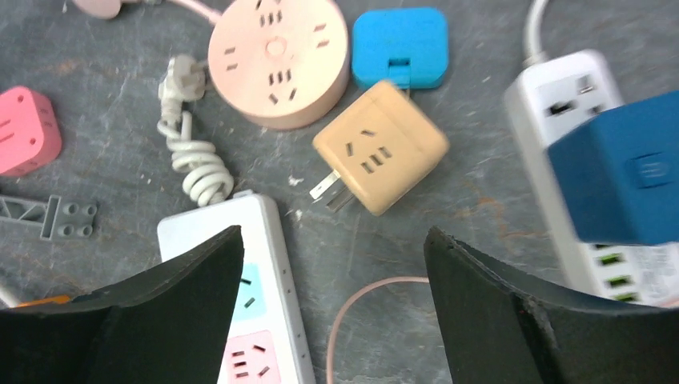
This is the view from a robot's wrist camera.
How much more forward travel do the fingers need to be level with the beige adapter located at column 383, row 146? around 2.3 inches
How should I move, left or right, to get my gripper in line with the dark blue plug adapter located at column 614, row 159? right
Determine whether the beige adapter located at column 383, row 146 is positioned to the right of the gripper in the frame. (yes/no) yes
